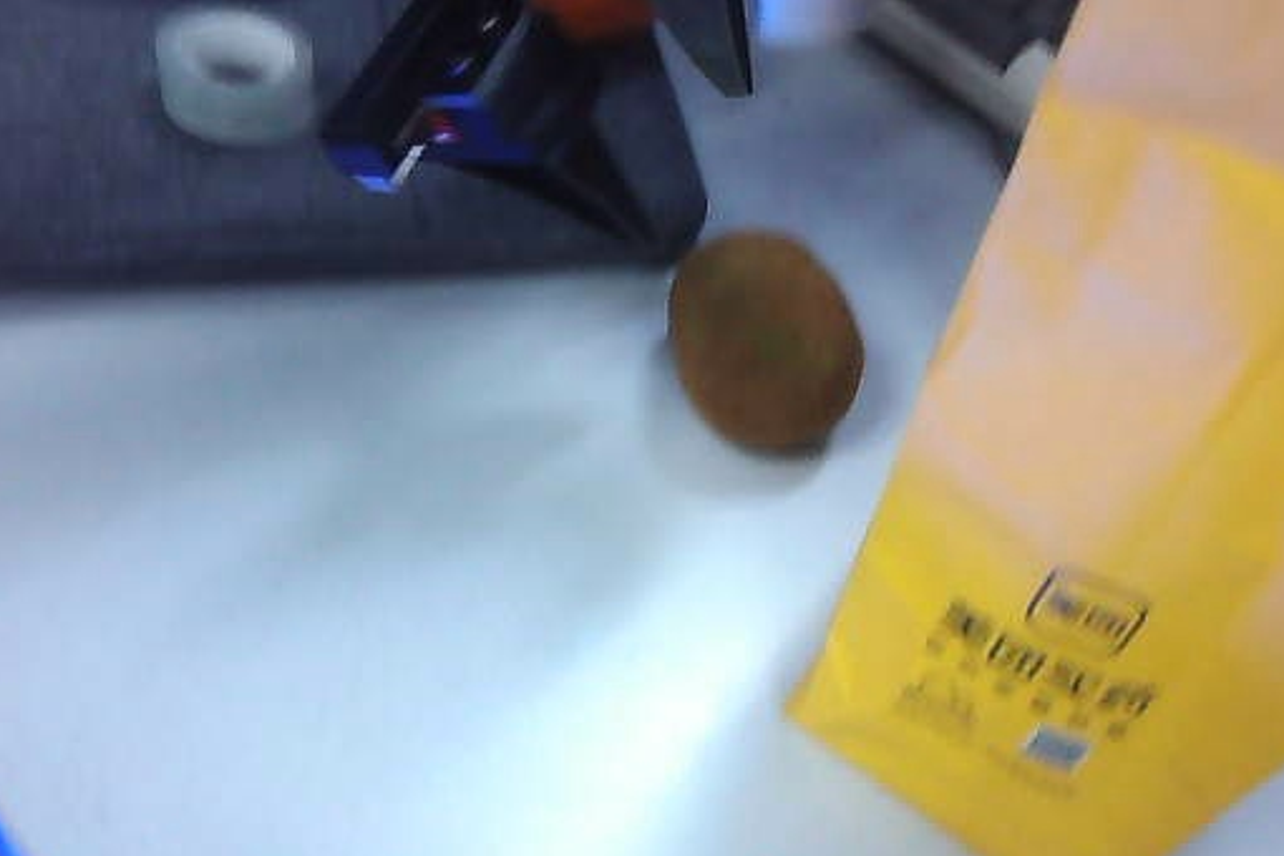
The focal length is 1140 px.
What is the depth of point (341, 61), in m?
0.401
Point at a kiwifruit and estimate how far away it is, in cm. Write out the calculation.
Location: (764, 341)
Endpoints: (766, 230), (766, 456)
Span in the image = 456 - 230 = 226 px
Physical span ≈ 7.2 cm
Distance = focal length * physical span / span in the image = 1140 * 7.2 / 226 = 36.3 cm
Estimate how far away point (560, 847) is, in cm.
28.7
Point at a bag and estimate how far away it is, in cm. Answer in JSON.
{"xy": [1247, 378], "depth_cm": 17.1}
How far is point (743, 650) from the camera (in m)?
0.330
